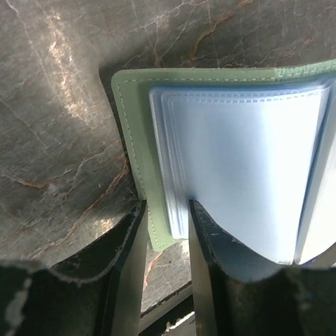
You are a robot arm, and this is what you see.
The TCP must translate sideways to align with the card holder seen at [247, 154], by 3.1 cm to the right.
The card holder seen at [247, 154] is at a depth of 11.6 cm.
